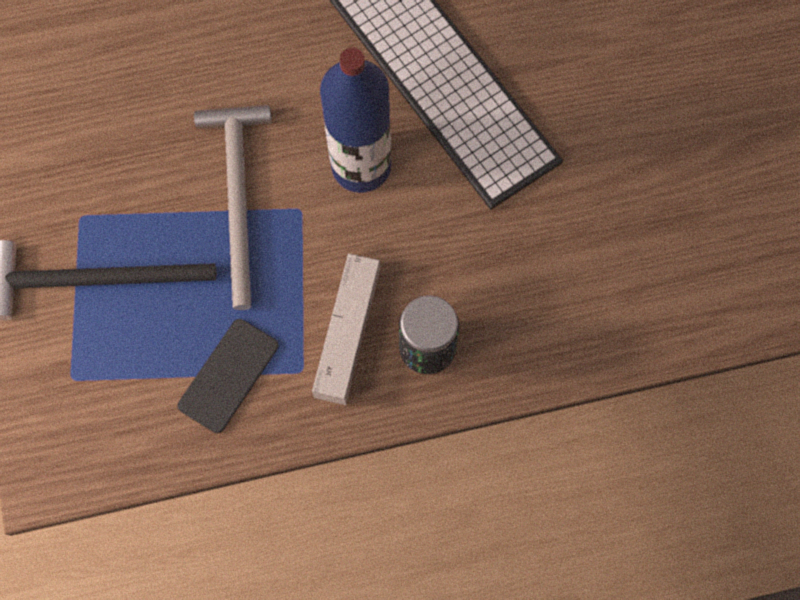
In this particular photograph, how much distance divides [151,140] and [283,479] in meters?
0.97

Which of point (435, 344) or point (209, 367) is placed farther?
point (209, 367)

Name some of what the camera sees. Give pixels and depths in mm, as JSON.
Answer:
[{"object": "phone", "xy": [228, 376], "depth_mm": 1562}, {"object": "keyboard", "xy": [453, 94], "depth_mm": 1681}]

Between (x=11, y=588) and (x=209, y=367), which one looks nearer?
(x=209, y=367)

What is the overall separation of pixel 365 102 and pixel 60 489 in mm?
656

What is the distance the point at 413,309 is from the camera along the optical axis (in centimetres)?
146.6

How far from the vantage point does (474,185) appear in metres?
1.64

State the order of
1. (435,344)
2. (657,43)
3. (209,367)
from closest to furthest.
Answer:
(435,344), (209,367), (657,43)

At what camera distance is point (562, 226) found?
163.6 cm

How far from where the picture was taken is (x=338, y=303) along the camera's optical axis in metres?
1.56

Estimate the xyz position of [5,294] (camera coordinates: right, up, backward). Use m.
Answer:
(-0.548, 0.008, -1.582)

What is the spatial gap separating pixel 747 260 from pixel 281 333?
2.190 feet

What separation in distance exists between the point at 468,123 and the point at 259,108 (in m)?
0.31

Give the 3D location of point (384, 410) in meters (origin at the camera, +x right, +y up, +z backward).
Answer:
(-0.021, -0.151, -1.556)

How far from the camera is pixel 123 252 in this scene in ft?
5.33

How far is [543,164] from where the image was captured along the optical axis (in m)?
1.65

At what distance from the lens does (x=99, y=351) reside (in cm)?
158.2

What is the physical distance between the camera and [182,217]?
64.63 inches
